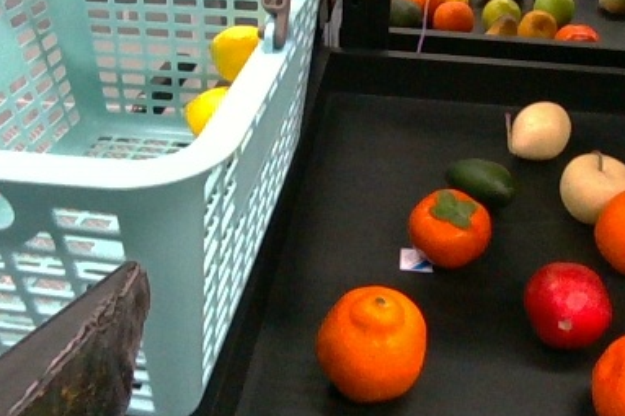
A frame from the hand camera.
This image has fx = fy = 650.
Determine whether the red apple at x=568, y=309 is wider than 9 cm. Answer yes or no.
no
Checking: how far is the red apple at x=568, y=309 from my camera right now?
about 21.8 in
